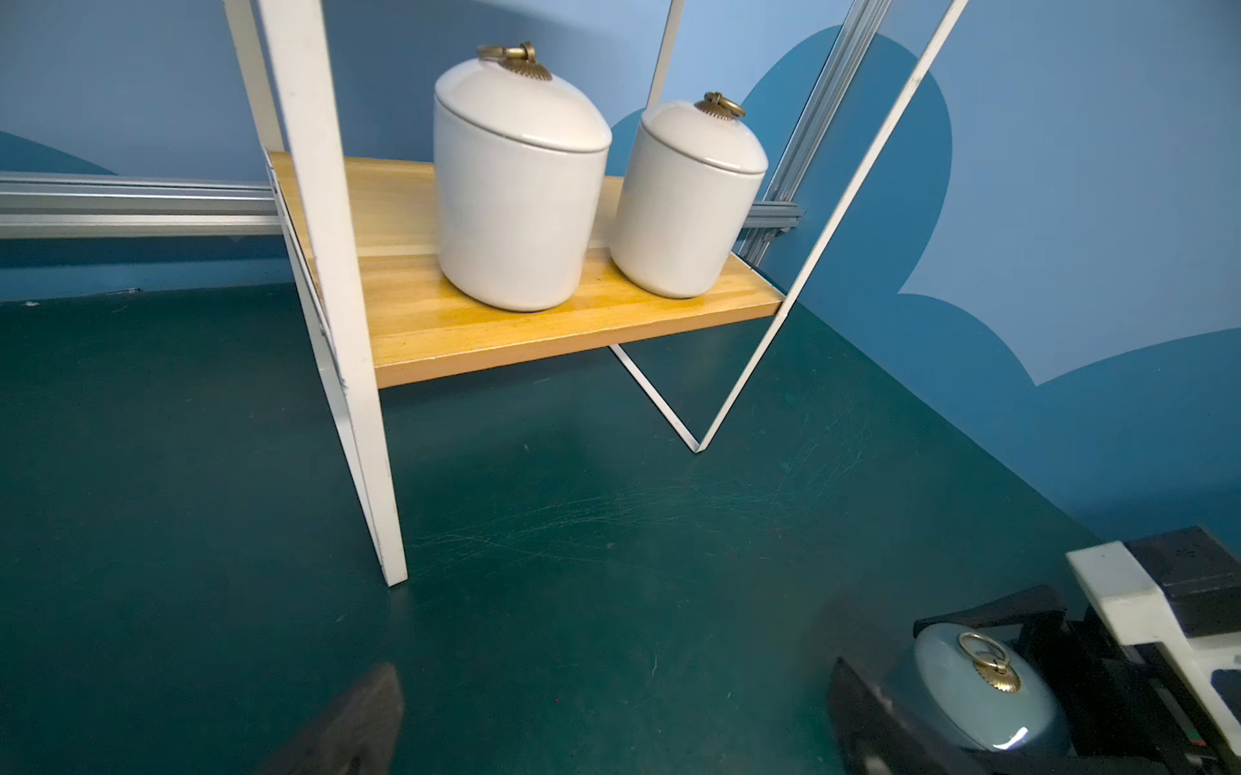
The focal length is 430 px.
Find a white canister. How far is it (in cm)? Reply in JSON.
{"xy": [523, 135], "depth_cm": 16.1}
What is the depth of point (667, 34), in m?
0.335
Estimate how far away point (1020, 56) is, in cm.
51.6
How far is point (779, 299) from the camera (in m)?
0.311
